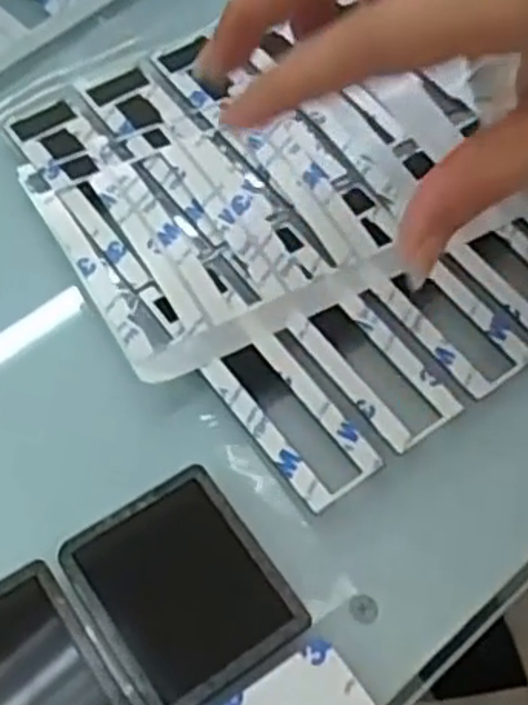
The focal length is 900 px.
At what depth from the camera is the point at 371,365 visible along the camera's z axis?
291 mm

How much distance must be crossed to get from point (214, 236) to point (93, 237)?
41 millimetres

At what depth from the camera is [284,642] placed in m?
0.242

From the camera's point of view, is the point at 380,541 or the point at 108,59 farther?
the point at 108,59

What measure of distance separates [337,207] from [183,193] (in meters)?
0.054

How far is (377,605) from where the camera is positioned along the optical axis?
0.851 feet

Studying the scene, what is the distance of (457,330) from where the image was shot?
301 mm

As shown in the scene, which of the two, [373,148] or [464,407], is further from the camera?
[373,148]

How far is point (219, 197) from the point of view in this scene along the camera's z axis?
0.311 m

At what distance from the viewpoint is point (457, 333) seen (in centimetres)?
30.0

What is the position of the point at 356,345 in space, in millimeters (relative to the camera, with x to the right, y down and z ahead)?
(29, -2, 293)

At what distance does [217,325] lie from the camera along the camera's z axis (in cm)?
28.7

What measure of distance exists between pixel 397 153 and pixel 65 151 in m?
0.122

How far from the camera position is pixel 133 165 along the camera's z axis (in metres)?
0.316

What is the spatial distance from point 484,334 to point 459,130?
0.288 ft

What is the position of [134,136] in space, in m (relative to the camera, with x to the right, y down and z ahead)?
(-0.048, -0.079, 0.324)

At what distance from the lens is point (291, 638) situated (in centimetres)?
24.4

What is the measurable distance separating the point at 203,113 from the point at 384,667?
0.663ft

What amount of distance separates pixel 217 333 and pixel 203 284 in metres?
0.018

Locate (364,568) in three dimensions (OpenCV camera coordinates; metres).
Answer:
(0.028, 0.061, 0.262)
